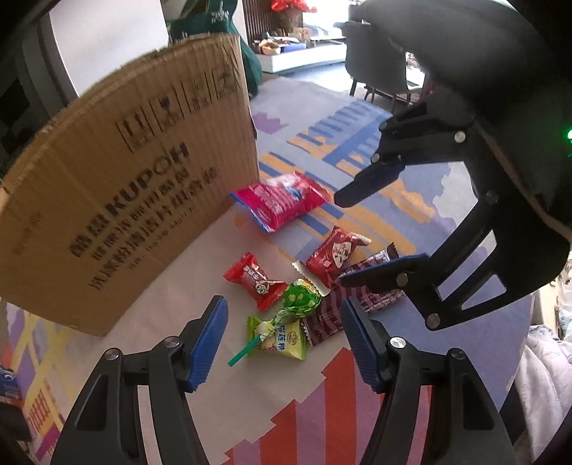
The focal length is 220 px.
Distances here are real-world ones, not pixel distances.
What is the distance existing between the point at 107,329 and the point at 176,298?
3.29 inches

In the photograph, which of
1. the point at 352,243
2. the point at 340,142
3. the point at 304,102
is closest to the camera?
the point at 352,243

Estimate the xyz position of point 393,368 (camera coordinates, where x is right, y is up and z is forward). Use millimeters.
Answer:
(40, -45, 63)

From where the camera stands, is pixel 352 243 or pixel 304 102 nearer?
pixel 352 243

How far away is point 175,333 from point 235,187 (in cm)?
13.6

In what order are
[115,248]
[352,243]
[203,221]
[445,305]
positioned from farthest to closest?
[203,221], [352,243], [115,248], [445,305]

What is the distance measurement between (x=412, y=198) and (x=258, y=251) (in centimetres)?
17.1

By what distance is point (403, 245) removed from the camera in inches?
7.05

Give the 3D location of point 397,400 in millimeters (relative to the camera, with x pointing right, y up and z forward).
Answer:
(33, -45, 45)

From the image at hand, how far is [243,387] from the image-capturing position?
0.432 ft

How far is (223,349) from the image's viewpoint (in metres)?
0.146

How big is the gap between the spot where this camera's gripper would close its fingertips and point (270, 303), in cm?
2.6

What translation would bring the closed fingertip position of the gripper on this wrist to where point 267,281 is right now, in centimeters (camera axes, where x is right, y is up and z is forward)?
(-1.1, 0.7, 2.6)

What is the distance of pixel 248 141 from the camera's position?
165mm

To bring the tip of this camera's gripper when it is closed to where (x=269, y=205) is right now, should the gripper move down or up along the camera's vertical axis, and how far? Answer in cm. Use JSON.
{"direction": "up", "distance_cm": 6.5}

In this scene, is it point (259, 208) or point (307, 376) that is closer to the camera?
point (307, 376)

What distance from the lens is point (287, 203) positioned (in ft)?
0.573

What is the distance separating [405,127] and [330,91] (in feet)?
0.979

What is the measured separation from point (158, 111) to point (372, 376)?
159mm

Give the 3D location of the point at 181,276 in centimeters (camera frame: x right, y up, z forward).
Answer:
(-8.8, -2.9, 17.5)

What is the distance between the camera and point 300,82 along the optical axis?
1.159ft

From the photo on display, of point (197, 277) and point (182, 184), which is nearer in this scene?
point (182, 184)

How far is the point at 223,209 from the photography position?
19.8 centimetres

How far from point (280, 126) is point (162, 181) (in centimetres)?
20.6

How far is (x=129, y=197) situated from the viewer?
10.9 centimetres

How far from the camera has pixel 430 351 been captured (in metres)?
0.133

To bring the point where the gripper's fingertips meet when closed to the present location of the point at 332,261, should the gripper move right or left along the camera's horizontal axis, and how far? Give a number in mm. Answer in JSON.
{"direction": "right", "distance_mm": 35}
